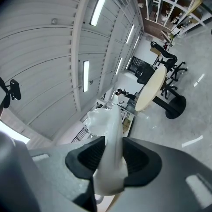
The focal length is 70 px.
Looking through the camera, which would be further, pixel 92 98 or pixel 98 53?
pixel 92 98

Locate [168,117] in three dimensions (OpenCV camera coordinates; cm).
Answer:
(102.8, 20.3, 80.9)

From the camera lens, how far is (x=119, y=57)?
126.58 inches

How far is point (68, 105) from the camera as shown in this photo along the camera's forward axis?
2027mm

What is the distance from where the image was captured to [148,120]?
149.6 centimetres

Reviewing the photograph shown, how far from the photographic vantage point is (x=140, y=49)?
3631 mm

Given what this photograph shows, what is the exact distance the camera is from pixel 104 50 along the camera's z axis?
6.403 ft

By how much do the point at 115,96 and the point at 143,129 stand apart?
3623 millimetres

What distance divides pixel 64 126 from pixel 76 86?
1.532 m

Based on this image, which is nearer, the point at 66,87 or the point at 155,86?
the point at 155,86

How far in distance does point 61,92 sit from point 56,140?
66.63 inches

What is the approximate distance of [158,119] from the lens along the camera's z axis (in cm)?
106.7

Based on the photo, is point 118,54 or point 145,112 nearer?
point 145,112

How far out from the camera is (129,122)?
244.8 cm

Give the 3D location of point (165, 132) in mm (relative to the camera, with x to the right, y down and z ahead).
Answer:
(895, 422, 725)

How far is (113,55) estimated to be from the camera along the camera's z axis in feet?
8.645

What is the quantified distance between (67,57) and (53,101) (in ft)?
3.477
